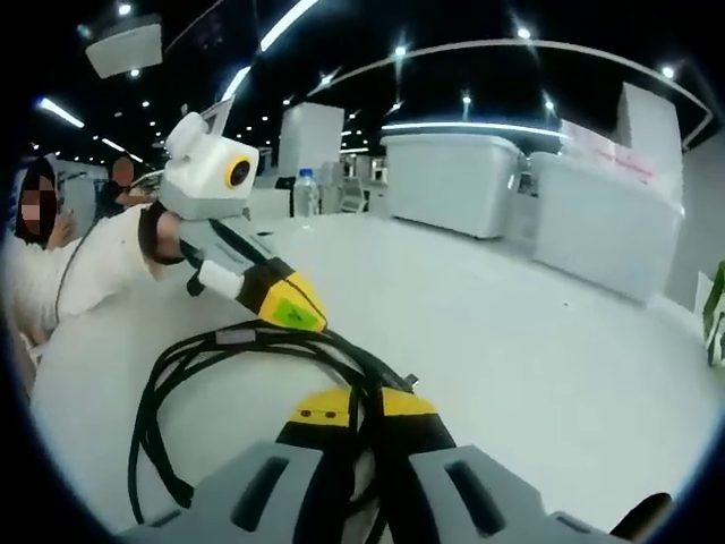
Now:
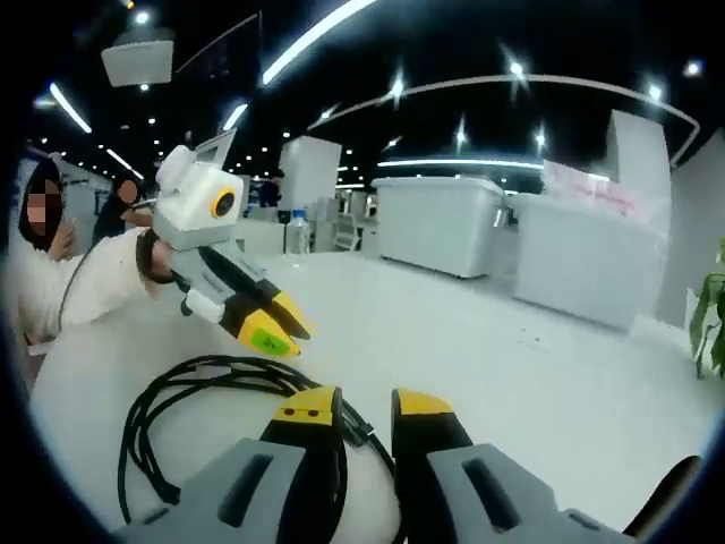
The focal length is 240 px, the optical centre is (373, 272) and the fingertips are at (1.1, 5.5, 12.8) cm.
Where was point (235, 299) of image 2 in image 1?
[254, 271]
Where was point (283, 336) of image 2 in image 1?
[310, 308]
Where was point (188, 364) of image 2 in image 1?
[197, 339]
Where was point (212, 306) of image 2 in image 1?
[230, 278]
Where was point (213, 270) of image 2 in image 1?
[227, 242]
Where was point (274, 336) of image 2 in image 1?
[301, 307]
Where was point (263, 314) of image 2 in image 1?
[286, 284]
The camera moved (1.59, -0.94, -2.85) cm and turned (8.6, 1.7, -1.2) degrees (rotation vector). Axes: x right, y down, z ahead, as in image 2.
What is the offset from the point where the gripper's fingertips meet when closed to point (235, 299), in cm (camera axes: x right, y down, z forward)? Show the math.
In image 1: (254, 271)
Lens distortion: too large to triangulate
Estimated depth ~ 16.4 cm
Right of the camera ~ -10.8 cm
Down from the camera ~ 2.1 cm
Offset = (right, down, depth) - fingertips = (-10.8, 2.1, 16.4) - (1.1, 5.5, 12.8) = (-11.9, -3.4, 3.6) cm
Between the fingers? no
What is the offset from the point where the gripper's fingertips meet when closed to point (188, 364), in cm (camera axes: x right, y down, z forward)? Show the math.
In image 1: (197, 339)
Lens distortion: too large to triangulate
Estimated depth ~ 15.3 cm
Right of the camera ~ -16.3 cm
Down from the camera ~ 8.1 cm
Offset = (right, down, depth) - fingertips = (-16.3, 8.1, 15.3) - (1.1, 5.5, 12.8) = (-17.4, 2.6, 2.5) cm
Between the fingers? no
